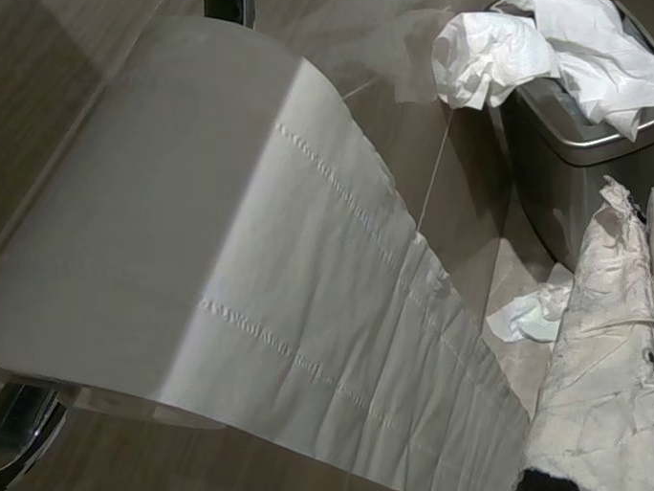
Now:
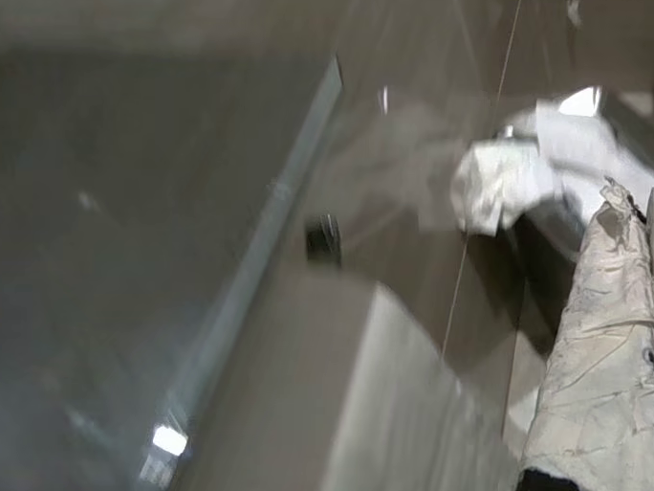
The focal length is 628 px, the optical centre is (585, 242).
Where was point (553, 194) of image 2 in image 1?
[549, 72]
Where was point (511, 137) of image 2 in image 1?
[505, 11]
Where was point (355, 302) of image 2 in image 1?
[274, 71]
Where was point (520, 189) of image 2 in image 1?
[512, 65]
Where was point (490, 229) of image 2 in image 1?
[475, 102]
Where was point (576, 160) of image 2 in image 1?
[577, 40]
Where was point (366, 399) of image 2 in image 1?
[284, 203]
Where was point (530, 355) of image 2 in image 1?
[513, 264]
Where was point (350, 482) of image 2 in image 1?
[255, 309]
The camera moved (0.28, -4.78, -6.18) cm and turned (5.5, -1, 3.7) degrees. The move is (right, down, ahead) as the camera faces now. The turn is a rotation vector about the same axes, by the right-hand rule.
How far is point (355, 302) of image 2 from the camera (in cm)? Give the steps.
Same point in image 1: (274, 71)
Lens distortion: small
Corrected for the turn = (274, 71) rotated by (-5.5, 1, -3.7) degrees = (285, 155)
Disparity in y = 155 − 302 = -147 px
Pixels from centre = 155 − 242 = -87 px
Depth = (focal length × move down − pixels from centre × move ahead) ÷ disparity = (628 × (-4.78) − (-87) × (-6.18)) ÷ (-147) = (-3001.84 − 537.66) ÷ (-147) = -3539.5 ÷ (-147) = 24.1 cm
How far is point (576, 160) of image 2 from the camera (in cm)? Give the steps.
Same point in image 1: (577, 40)
Lens distortion: small
Corrected for the turn = (577, 40) rotated by (-5.5, 1, -3.7) degrees = (577, 105)
Disparity in y = 105 − 160 = -55 px
Pixels from centre = 105 − 242 = -137 px
Depth = (focal length × move down − pixels from centre × move ahead) ÷ disparity = (628 × (-4.78) − (-137) × (-6.18)) ÷ (-55) = (-3001.84 − 846.66) ÷ (-55) = -3848.5 ÷ (-55) = 70.0 cm
